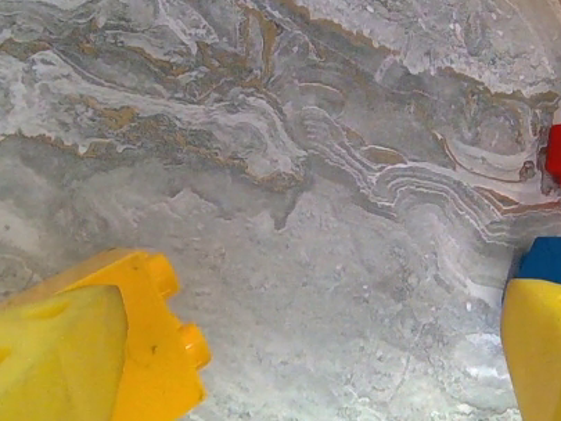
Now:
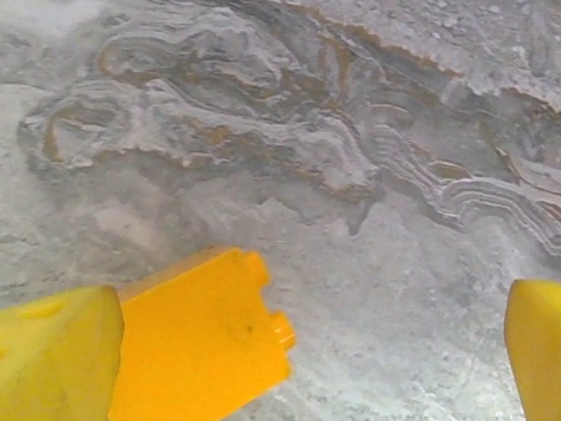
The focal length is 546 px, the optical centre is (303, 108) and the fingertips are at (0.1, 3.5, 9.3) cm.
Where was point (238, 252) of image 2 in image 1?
[141, 257]
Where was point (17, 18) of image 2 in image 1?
out of view
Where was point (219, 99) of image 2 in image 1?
[123, 75]
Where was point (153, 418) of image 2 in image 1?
out of view
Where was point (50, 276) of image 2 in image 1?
out of view
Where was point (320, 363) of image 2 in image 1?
[242, 375]
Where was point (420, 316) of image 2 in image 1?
[352, 315]
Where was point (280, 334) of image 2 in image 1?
[191, 351]
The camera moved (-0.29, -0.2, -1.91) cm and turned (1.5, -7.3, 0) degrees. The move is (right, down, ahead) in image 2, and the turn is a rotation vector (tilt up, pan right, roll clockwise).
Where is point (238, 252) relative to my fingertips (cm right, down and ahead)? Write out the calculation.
Same point in image 1: (141, 257)
Lens distortion: small
Without the rotation = (141, 257) rotated by (-1.5, 7.3, 0) degrees = (213, 268)
Disparity in x = 213 - 238 = -25 px
Pixels from centre = 213 - 303 = -90 px
Depth = (focal length * move right - pixels from centre * move ahead) / disparity = (546 * (-0.29) - (-90) * (-1.91)) / (-25) = (-158.34 - 171.9) / (-25) = -330.24 / (-25) = 13.2 cm
Right of the camera = (x - centre x) * depth / focal length = (238 - 303) * 13.2 / 546 = -1.6 cm
Down from the camera = (y - centre y) * depth / focal length = (252 - 108) * 13.2 / 546 = 3.5 cm
Offset = (right, down, depth) - fingertips = (-1.6, 3.5, 13.2) - (0.1, 3.5, 9.3) = (-1.7, 0.0, 3.9) cm
Between the fingers? no
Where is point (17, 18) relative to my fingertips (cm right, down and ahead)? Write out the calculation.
Same point in image 1: out of view, so can't triangulate
Depth: about 14.9 cm
Right of the camera = (x - centre x) * depth / focal length = (17 - 303) * 14.9 / 546 = -7.8 cm
Down from the camera = (y - centre y) * depth / focal length = (18 - 108) * 14.9 / 546 = -2.5 cm
Offset = (right, down, depth) - fingertips = (-7.8, -2.5, 14.9) - (0.1, 3.5, 9.3) = (-7.9, -6.0, 5.6) cm
Between the fingers? no
